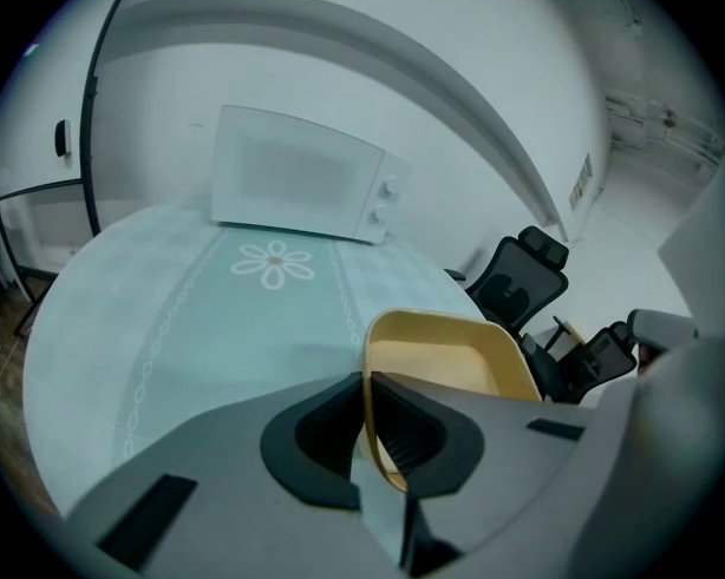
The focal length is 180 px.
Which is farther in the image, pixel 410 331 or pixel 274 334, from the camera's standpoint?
pixel 274 334

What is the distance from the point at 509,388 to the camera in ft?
0.46

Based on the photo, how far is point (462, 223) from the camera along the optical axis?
1020mm

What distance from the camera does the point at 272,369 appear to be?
0.17 metres

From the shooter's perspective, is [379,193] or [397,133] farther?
[397,133]

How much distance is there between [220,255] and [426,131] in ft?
3.05

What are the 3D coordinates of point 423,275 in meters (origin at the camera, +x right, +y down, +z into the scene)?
(0.177, -0.041, 0.504)

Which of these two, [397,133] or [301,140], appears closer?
[301,140]

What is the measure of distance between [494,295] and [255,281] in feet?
4.28

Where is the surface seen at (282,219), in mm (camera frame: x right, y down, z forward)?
(-187, -163, 381)

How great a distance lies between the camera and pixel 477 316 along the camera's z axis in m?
0.43

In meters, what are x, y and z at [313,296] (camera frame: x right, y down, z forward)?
(-0.078, 0.011, 0.279)

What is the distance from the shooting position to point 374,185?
0.40 m

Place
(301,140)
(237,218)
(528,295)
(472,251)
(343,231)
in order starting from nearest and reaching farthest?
1. (301,140)
2. (237,218)
3. (343,231)
4. (528,295)
5. (472,251)

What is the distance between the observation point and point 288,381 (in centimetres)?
16.7

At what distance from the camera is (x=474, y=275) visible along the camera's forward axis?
141.6 centimetres

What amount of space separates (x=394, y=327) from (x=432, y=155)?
934 mm

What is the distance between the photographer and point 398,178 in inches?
16.05

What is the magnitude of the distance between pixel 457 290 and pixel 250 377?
55.2 cm

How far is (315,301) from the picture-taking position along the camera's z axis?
0.27m

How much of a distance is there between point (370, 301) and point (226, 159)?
0.40 meters

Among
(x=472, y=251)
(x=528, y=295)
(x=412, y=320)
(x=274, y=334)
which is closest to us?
(x=412, y=320)

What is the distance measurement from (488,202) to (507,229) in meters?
0.42
